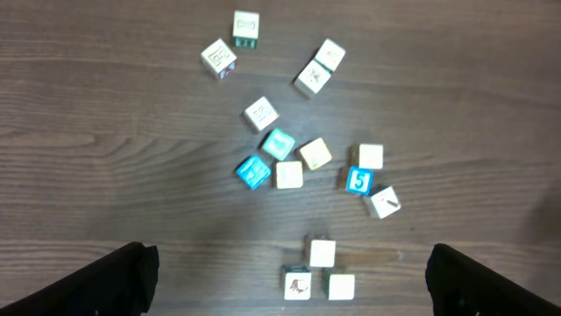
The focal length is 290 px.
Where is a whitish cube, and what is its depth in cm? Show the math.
Pixel: (259, 114)
Edge pixels: (250, 122), (271, 106)
Size in the image = sqrt((271 - 250)^2 + (122 - 106)^2) = 26 px
Actual size: about 3.1 cm
Distance from the camera = focal length * actual size / size in the image = 290 * 3.1 / 26 = 34.6 cm
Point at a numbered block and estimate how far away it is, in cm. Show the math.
Pixel: (246, 18)
Edge pixels: (233, 28), (258, 30)
Size in the image = sqrt((258 - 233)^2 + (30 - 28)^2) = 25 px
Actual size: about 3.0 cm
Distance from the camera = focal length * actual size / size in the image = 290 * 3.0 / 25 = 34.8 cm
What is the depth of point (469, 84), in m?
0.413
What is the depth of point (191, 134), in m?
0.350
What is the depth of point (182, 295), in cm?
33.9
